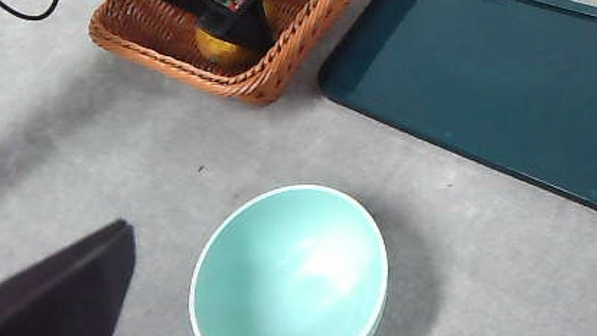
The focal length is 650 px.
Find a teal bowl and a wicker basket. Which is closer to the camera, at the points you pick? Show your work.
Teal bowl: at (290, 280), depth ≈ 43.1 cm
Wicker basket: at (136, 26), depth ≈ 57.4 cm
Depths: 43.1 < 57.4
Closer to the camera: teal bowl
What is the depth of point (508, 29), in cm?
52.4
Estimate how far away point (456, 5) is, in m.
0.553
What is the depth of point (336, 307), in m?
0.417
